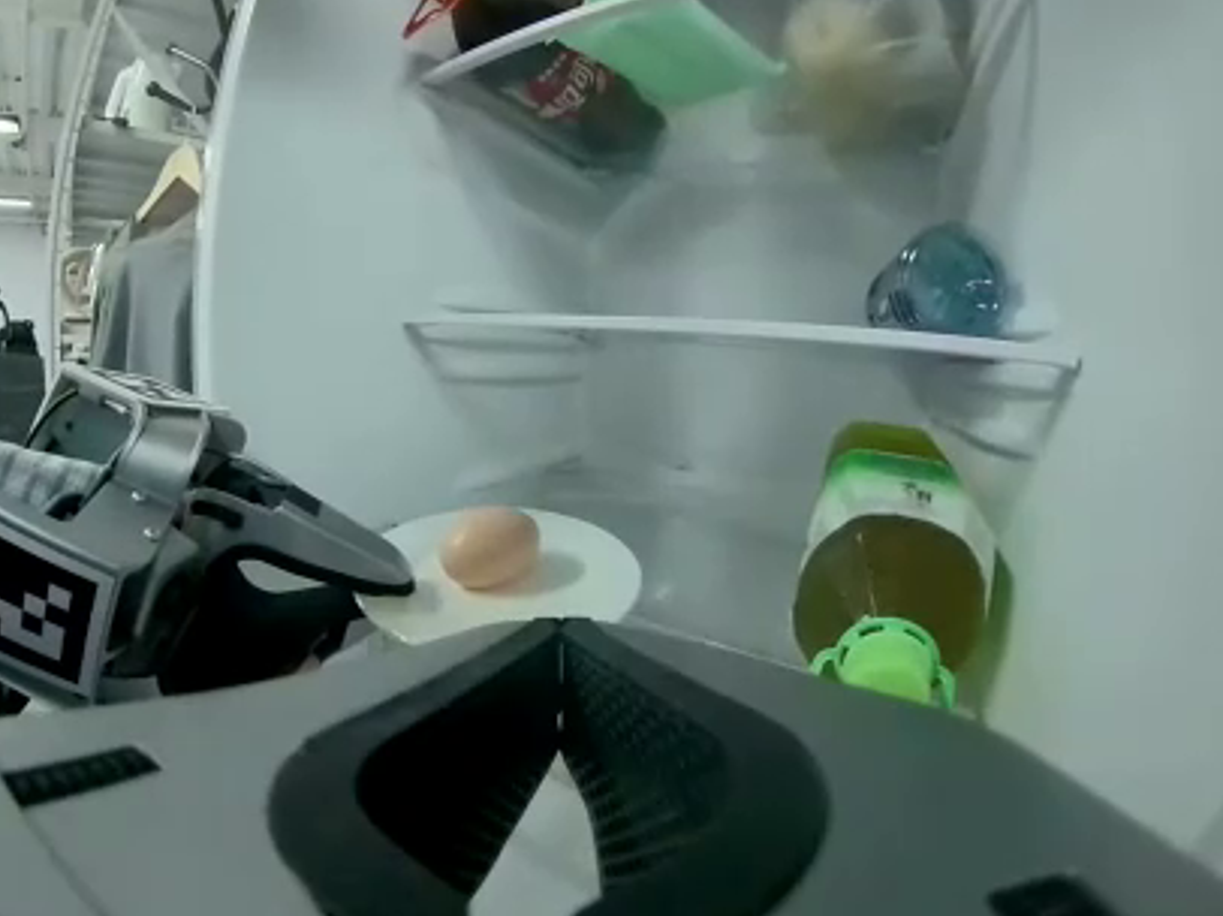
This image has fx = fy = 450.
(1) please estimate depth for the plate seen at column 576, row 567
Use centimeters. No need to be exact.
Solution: roughly 24 centimeters
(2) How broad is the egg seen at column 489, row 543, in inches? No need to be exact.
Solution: roughly 2 inches
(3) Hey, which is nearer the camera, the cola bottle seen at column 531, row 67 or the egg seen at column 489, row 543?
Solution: the egg
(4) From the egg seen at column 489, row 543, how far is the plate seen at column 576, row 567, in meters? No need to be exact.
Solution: roughly 0.05 meters
